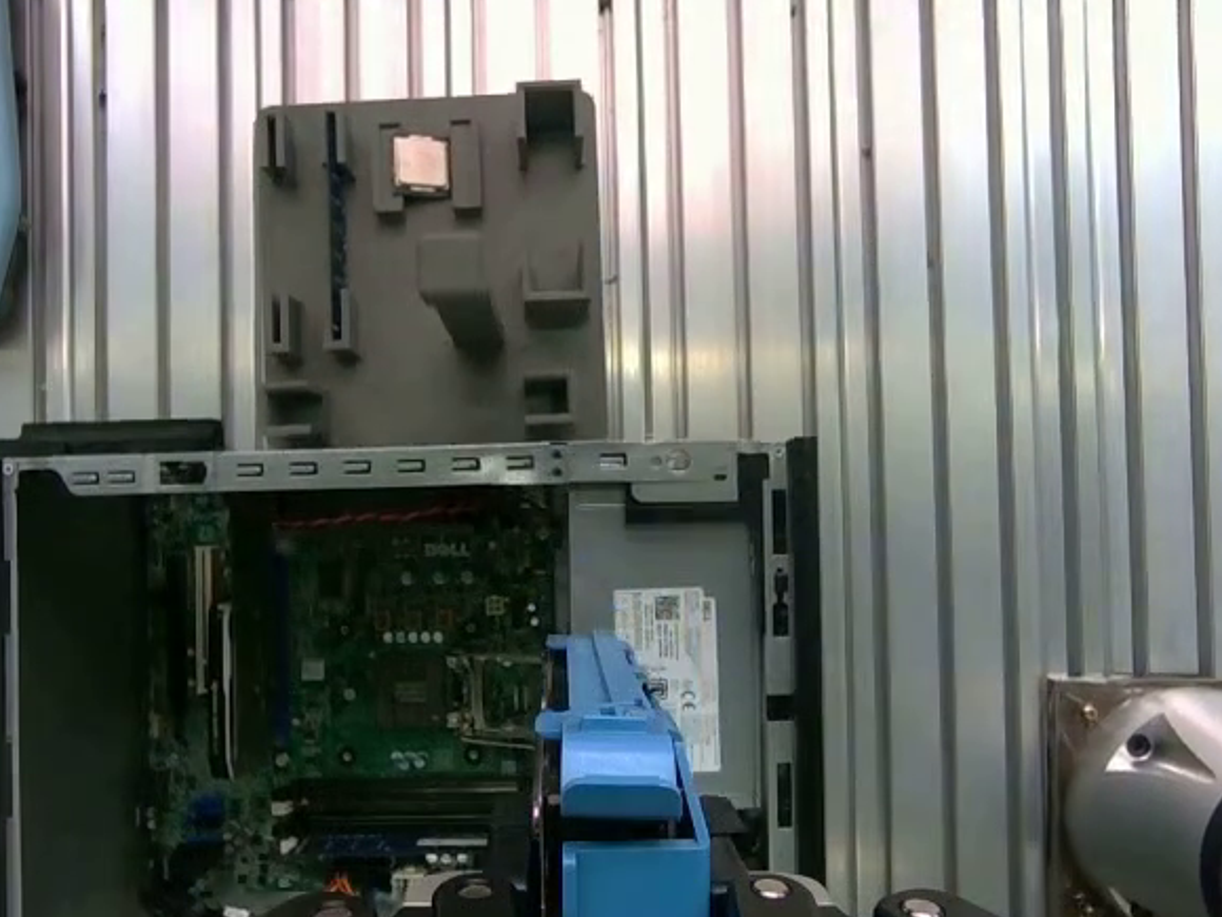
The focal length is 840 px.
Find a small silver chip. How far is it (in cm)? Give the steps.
Position in the image: (420, 154)
Endpoints: (421, 135), (421, 192)
Size in pixels = 192 − 135 = 57 px
Physical size ≈ 3.5 cm
Distance = focal length × physical size / size in pixels = 840 × 3.5 / 57 = 51.6 cm
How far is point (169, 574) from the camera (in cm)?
49.5
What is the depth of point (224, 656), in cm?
42.5
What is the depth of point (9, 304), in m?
0.506
